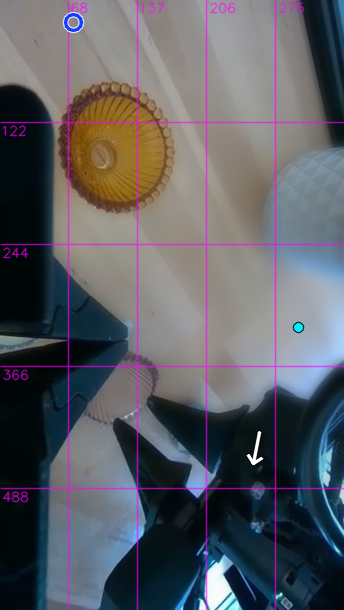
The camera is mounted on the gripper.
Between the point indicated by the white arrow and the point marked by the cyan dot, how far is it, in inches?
They're about 13.2 inches apart.
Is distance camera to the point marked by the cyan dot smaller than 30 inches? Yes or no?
Yes.
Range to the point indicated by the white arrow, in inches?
About 6.1 inches.
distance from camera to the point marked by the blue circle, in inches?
Approximately 8.7 inches.
